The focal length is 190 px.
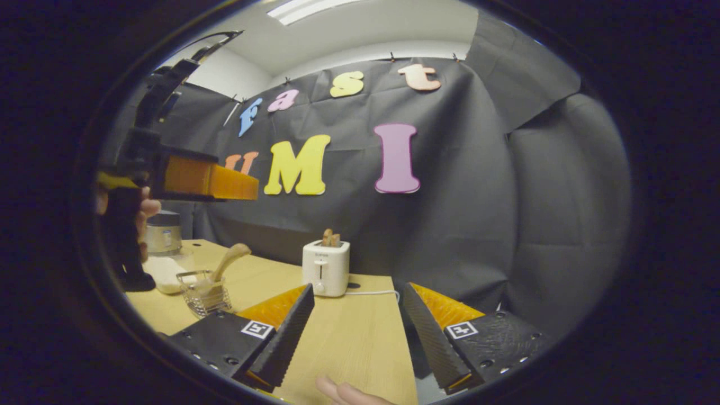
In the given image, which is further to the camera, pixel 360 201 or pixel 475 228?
pixel 360 201

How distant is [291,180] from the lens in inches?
31.00

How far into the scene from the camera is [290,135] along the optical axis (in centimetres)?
83.0

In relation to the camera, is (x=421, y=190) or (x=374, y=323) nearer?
(x=374, y=323)

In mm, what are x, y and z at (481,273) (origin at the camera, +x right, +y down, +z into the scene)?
(441, 218, 524)

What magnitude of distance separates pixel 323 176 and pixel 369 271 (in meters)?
0.472

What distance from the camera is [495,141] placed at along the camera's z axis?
509mm

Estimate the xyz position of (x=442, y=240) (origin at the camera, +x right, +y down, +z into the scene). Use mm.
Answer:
(299, 84, 599)

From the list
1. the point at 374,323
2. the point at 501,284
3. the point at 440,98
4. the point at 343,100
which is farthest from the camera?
the point at 343,100

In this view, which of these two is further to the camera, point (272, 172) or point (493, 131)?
point (272, 172)

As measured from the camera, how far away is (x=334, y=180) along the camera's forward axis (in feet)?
2.356

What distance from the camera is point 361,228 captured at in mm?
691

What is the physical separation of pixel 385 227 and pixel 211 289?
0.585 metres

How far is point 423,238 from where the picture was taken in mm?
627

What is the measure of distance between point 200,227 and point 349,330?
4.424 feet

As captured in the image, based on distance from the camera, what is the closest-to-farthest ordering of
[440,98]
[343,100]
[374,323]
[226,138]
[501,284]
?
[374,323], [501,284], [440,98], [343,100], [226,138]

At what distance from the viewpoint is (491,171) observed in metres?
0.524

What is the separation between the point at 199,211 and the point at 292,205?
0.940 metres

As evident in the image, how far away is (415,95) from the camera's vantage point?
62.4 cm

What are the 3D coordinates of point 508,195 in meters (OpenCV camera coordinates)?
(0.540, -0.097, 0.494)

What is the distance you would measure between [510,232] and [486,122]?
1.663 feet

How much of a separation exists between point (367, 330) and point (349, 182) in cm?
57.0

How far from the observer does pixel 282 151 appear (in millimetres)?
830
